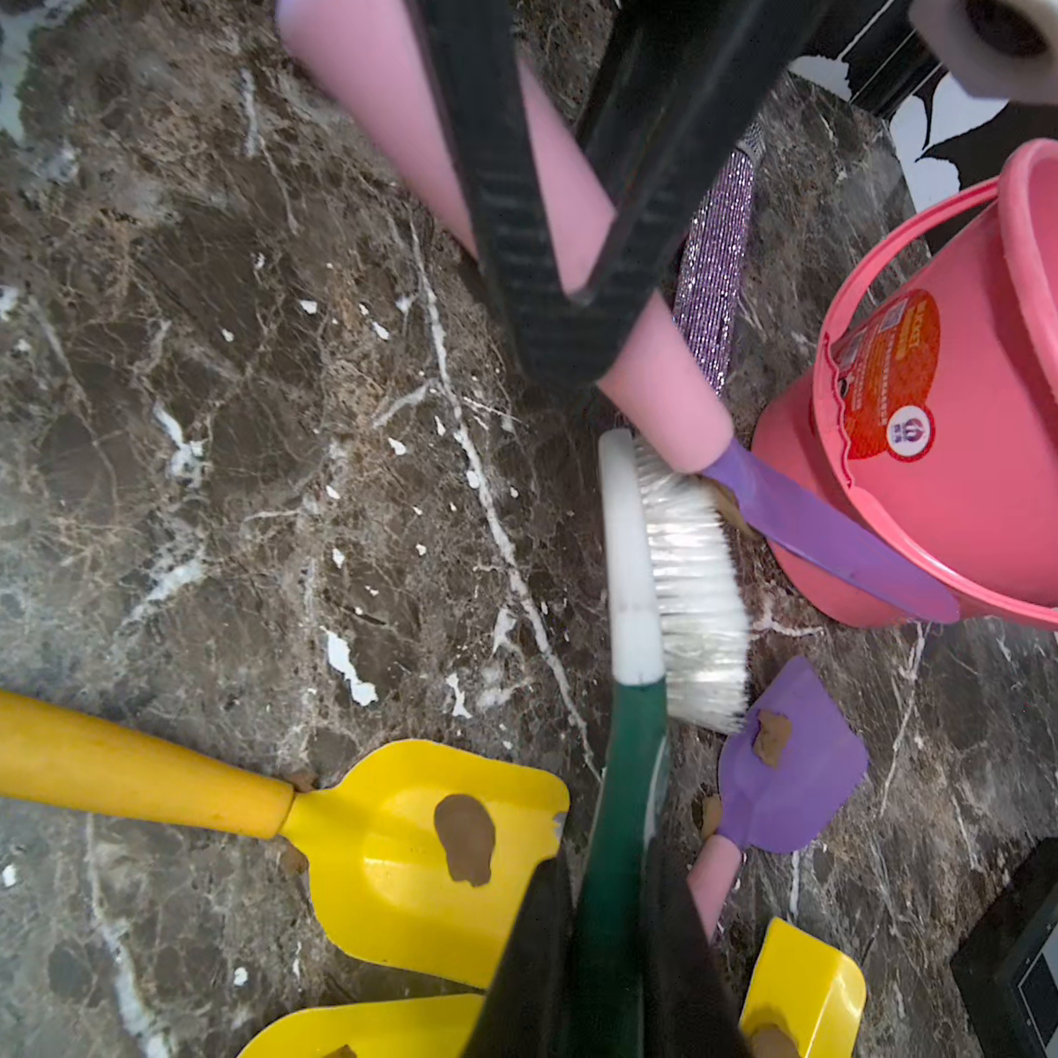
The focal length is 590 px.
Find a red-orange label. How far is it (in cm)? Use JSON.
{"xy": [883, 354], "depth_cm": 28.4}
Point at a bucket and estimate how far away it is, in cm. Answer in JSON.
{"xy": [1024, 424], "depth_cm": 22.6}
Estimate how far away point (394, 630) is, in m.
0.245
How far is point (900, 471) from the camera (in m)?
0.275
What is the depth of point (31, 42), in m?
0.237
